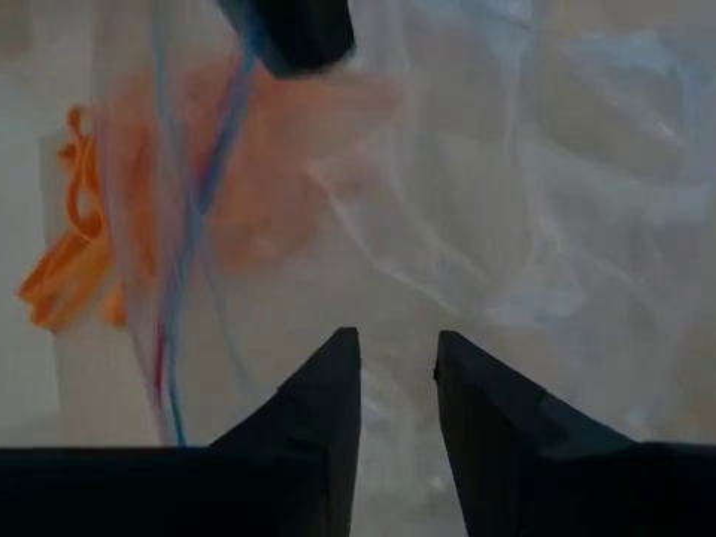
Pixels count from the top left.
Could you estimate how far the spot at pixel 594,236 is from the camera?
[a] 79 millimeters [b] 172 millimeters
b
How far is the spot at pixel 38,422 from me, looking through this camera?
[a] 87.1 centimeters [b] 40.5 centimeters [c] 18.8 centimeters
c
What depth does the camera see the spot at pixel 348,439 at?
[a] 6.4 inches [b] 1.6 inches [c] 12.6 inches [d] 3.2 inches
d
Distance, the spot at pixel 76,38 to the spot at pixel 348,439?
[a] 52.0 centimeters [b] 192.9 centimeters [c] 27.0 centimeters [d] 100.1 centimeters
c
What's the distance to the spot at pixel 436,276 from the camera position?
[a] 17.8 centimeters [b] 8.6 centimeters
a
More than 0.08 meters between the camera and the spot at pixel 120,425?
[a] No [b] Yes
b
